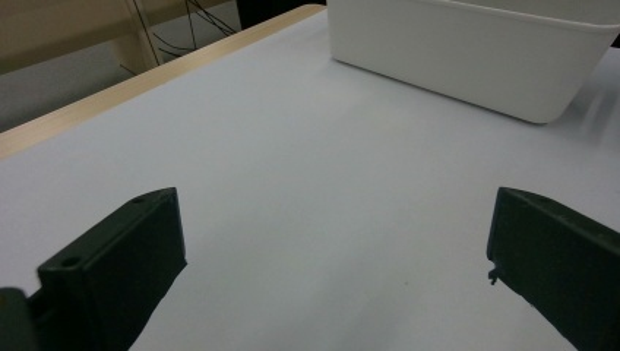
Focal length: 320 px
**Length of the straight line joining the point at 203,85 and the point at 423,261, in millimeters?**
About 319 mm

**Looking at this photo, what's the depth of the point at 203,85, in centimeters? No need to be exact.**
About 39 cm

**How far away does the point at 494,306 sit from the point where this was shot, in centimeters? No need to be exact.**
About 19 cm

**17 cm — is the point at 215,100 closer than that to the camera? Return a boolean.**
False

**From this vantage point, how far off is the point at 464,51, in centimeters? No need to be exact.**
About 30 cm

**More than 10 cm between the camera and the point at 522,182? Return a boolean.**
True

